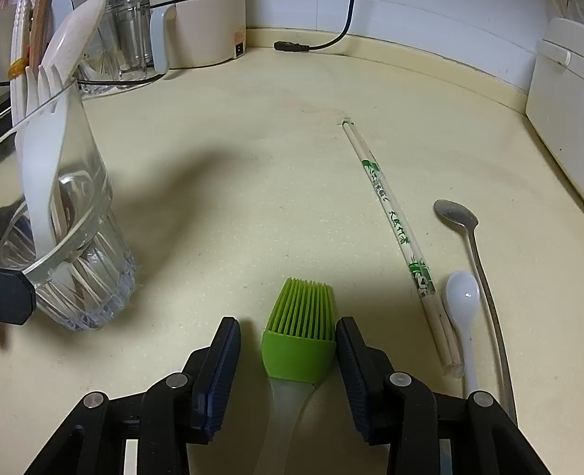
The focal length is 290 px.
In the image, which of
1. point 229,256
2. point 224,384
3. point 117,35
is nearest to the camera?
point 224,384

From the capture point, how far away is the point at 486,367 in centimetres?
11.0

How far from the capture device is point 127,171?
0.213 m

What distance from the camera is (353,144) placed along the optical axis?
0.233 meters

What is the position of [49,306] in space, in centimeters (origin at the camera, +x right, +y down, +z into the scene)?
(-11.3, 3.0, 9.6)

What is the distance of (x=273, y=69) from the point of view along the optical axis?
37.9 centimetres

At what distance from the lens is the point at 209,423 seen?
2.51 inches

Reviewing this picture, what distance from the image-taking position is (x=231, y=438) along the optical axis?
0.094 m

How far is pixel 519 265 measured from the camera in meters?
0.150

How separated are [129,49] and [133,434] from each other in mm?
566

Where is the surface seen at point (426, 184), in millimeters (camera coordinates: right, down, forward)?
(103, -41, 201)

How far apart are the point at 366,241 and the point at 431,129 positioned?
0.186m

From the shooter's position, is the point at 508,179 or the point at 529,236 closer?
the point at 529,236

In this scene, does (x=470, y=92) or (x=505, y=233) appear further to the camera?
(x=470, y=92)

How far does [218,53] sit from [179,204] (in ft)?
1.164

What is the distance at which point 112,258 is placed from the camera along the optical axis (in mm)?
114

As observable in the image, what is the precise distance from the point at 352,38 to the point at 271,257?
464mm

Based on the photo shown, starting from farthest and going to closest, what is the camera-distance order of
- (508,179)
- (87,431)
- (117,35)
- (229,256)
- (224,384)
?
1. (117,35)
2. (508,179)
3. (229,256)
4. (224,384)
5. (87,431)

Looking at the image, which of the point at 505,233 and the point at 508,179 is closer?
the point at 505,233

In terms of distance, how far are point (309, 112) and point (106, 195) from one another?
223 millimetres

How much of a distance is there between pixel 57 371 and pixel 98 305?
5.2 cm

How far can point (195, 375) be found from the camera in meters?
0.078

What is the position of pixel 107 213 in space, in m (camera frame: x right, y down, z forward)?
(-0.080, -0.012, 0.106)
